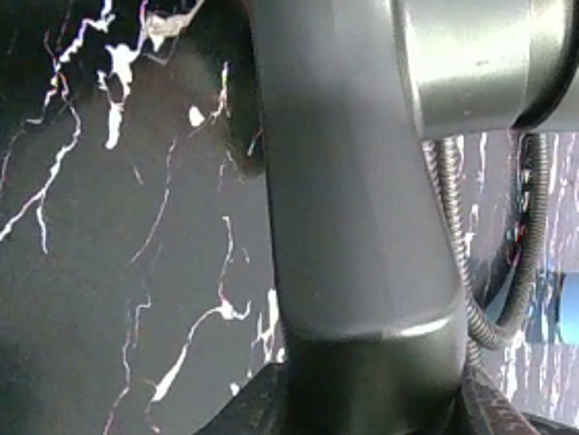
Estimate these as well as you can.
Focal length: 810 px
### I want to know how far the spot at (273,394) is from the camera. Give it in m. Answer in a sentence.
It's about 0.123 m away.

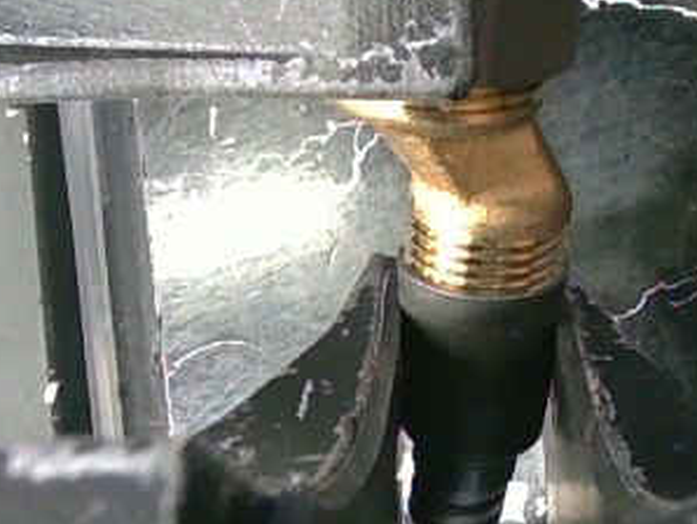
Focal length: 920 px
### I want to know how far the spot at (555,1) is from the camera. Give it in m. Answer in a sentence.
It's about 0.090 m away.

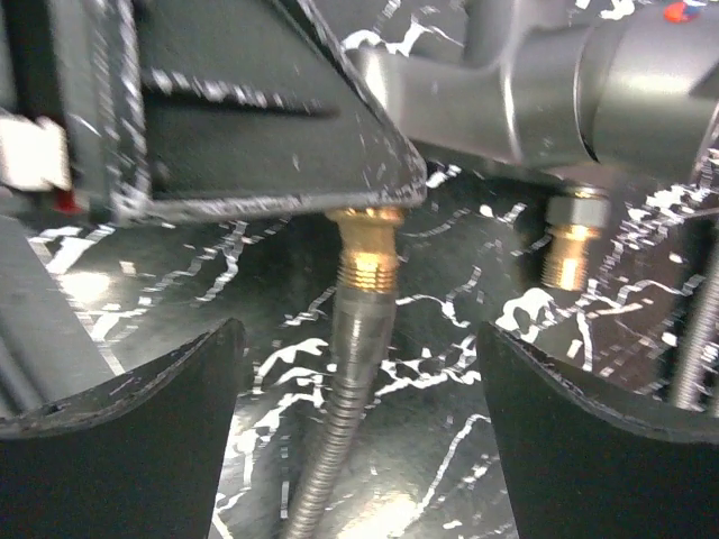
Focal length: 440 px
### I want to know how far the spot at (301,389) is from the camera. Give it in m. Answer in a sentence.
It's about 0.212 m away.

